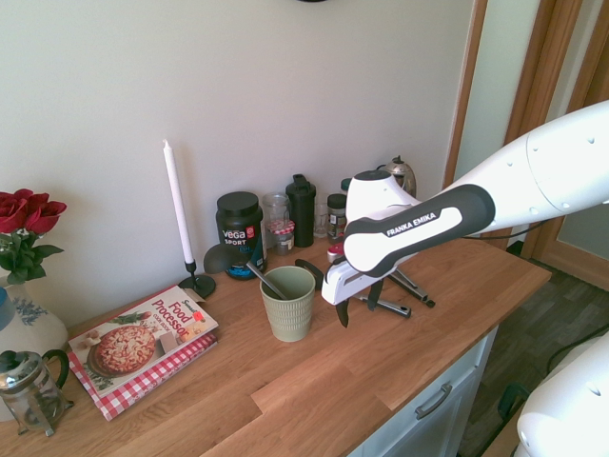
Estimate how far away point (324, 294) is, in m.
0.76
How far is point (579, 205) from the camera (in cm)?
42.7
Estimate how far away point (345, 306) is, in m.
0.80
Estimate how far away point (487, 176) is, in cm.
46.5
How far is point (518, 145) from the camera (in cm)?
45.6
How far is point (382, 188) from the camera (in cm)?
66.2
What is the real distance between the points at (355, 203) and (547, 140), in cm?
32.7
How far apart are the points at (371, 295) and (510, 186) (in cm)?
47.4
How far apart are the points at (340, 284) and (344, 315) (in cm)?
10.6
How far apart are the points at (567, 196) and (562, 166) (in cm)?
3.7
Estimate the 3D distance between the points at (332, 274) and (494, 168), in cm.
36.1
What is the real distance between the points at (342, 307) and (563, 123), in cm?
51.9
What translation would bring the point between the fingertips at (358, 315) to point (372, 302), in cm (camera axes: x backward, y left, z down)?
-0.7, -3.4, -2.9
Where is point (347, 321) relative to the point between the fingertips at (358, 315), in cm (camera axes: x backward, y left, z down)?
3.9, 2.8, 0.4
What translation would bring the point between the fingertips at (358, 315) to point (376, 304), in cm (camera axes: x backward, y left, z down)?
-0.7, -4.3, -2.5
